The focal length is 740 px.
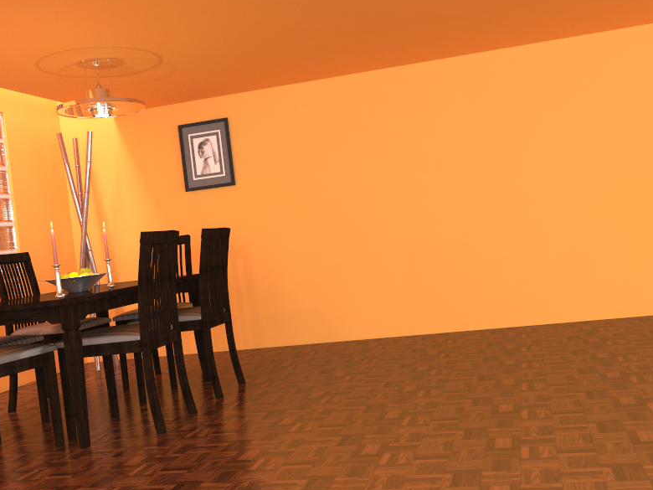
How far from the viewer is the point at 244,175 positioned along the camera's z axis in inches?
196

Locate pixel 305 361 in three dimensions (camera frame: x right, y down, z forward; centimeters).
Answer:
(-12, 66, 426)

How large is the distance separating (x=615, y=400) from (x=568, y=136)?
2.25 m

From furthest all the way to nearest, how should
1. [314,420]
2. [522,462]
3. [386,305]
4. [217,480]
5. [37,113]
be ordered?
1. [37,113]
2. [386,305]
3. [314,420]
4. [217,480]
5. [522,462]

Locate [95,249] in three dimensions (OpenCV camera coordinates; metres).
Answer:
(-1.64, 0.03, 5.30)

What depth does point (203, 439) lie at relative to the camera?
2.79 meters

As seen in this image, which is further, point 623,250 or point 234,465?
point 623,250

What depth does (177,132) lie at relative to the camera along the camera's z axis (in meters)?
5.10

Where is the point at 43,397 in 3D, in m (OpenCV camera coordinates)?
(-1.29, 0.70, 3.44)

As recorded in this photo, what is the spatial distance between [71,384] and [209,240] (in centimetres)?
98

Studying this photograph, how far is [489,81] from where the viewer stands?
14.9 feet

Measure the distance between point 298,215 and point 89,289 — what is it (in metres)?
1.66

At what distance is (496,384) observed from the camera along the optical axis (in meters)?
3.09

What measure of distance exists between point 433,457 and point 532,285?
2525 millimetres

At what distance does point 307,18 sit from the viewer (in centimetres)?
345

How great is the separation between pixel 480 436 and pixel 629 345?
1526 mm

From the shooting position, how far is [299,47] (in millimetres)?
3953

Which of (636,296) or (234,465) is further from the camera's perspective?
(636,296)

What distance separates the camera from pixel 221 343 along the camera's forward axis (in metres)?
5.08

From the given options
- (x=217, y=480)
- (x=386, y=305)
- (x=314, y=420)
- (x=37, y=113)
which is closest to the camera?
(x=217, y=480)

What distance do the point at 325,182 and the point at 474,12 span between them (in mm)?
1597

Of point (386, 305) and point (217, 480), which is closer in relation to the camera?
point (217, 480)

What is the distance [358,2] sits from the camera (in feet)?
10.8
